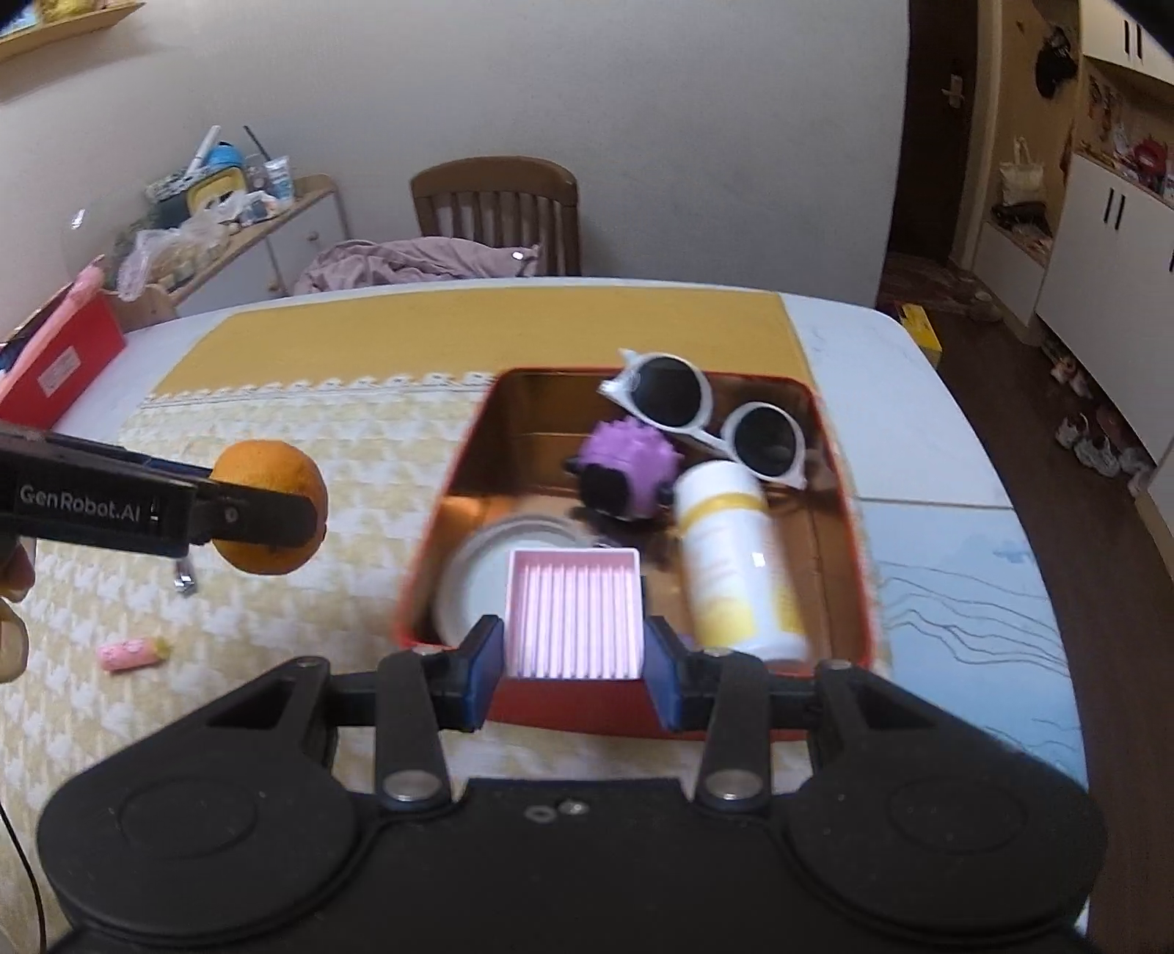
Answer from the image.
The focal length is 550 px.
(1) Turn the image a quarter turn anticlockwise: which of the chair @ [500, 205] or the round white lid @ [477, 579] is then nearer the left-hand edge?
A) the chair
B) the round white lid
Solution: A) the chair
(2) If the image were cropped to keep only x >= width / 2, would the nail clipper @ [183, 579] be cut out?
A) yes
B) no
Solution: A) yes
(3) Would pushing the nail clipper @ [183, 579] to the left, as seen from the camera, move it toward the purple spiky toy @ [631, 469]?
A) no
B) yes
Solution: A) no
